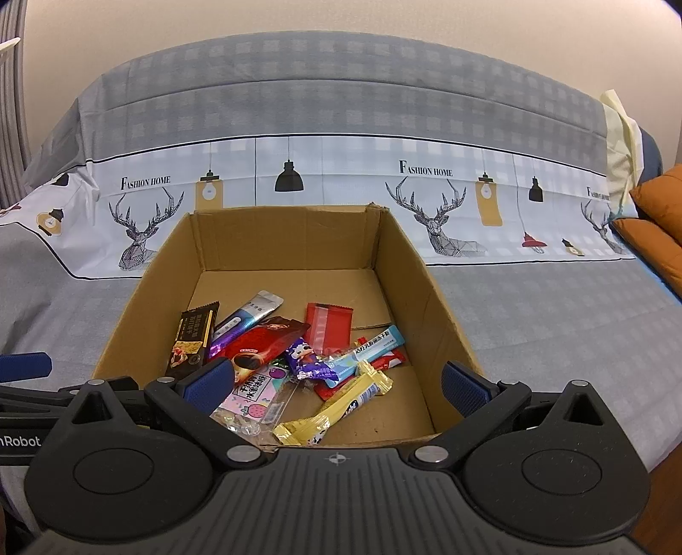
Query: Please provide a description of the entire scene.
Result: An open cardboard box containing several brightly coloured packages rests before a surface draped in grey fabric with a white band of printed deer and lamps. The dark jaws of a gripper with blue pads occupy the foreground. Orange cushions are visible at the right edge, and a plain beige wall rises behind.
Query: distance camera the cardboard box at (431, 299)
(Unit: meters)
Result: 0.286 meters, roughly.
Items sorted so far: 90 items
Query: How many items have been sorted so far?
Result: 90 items.
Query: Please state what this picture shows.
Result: The picture shows a robotic gripper positioned in front of an open box that holds an assortment of colourful wrapped items.
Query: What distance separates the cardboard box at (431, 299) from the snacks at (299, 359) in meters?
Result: The distance is about 0.134 meters.
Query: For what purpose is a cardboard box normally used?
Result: Storing or transporting items.
